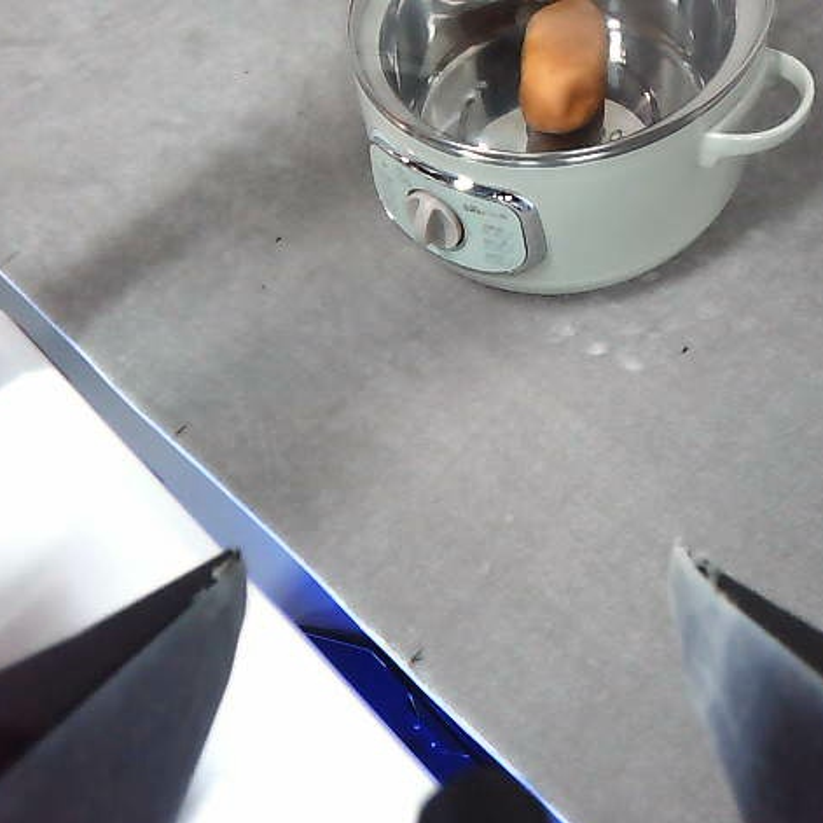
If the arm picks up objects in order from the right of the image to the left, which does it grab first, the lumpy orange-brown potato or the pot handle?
the pot handle
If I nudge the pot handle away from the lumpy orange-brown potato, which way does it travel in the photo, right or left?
right
